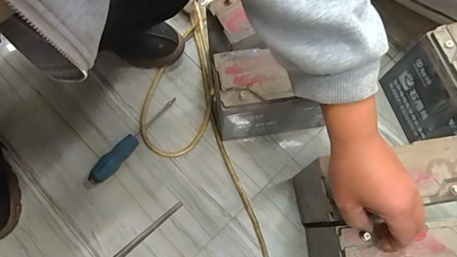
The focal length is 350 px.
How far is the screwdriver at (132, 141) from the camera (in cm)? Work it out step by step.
Opposite edges: (90, 183), (175, 97)
True size across the line of sight ≈ 20.1 cm
Size in pixels = √((175 − 90)² + (183 − 97)²) = 121 px
Depth = focal length × true size / size in pixels = 350 × 20.1 / 121 = 58.1 cm
